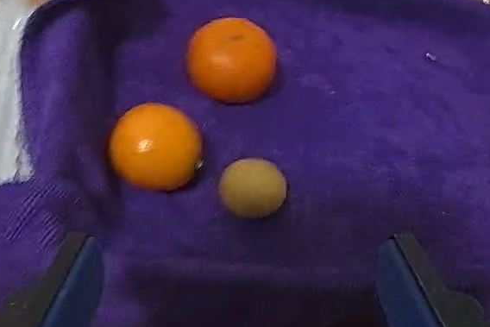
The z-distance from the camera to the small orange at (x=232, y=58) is 23cm.
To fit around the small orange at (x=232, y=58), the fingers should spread 4cm.
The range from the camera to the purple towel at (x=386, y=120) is 28cm.
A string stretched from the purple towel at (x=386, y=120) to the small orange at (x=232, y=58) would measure 10cm.
